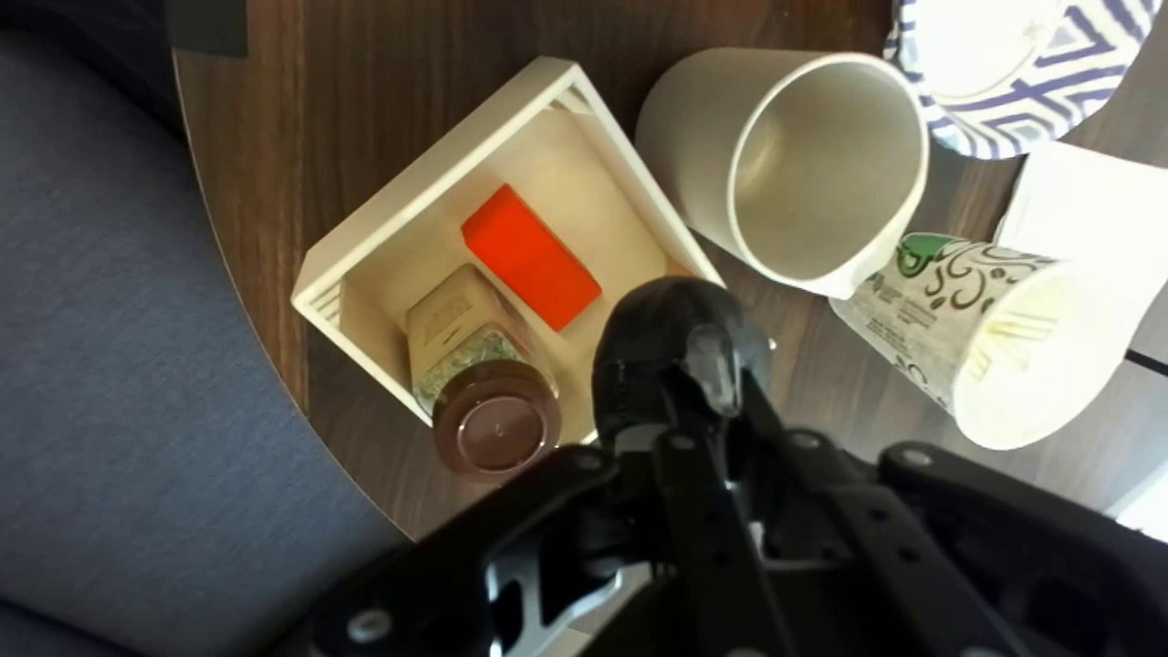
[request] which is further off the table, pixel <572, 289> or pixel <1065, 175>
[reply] Pixel <572, 289>.
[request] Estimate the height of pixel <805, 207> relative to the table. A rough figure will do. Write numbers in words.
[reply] Six centimetres.
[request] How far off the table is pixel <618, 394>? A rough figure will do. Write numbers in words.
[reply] Seventeen centimetres.
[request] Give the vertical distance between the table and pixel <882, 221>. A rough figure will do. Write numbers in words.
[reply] Nine centimetres.
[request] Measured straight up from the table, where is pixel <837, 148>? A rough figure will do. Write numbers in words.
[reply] Six centimetres.
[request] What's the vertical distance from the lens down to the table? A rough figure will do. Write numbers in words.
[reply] Thirty centimetres.
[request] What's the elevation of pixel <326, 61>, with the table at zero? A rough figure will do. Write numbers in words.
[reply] Zero centimetres.
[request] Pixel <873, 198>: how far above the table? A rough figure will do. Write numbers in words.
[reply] Eight centimetres.
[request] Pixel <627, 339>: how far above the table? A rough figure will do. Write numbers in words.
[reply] Sixteen centimetres.
